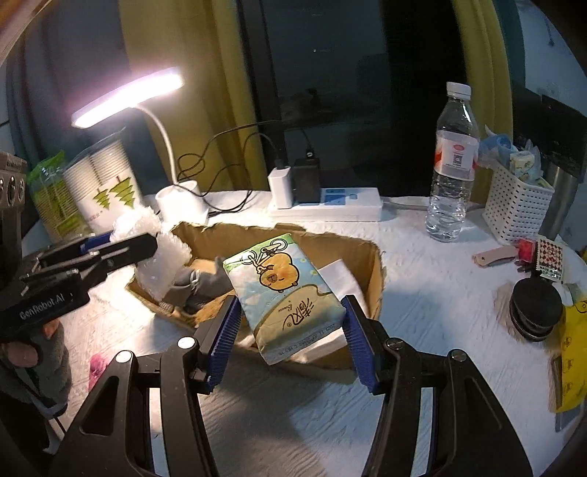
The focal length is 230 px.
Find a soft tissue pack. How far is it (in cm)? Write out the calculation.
Pixel: (283, 290)
Opposite edges: (244, 315), (322, 277)
Apparent span = √((322 − 244)² + (315 − 277)²) = 87 px
Real span ≈ 4.3 cm
Depth = focal length × real span ÷ apparent span = 230 × 4.3 ÷ 87 = 11.4 cm
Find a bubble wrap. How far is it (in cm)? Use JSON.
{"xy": [161, 264], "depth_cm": 15.6}
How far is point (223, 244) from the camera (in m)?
0.287
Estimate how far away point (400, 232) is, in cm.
31.7
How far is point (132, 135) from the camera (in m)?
0.473
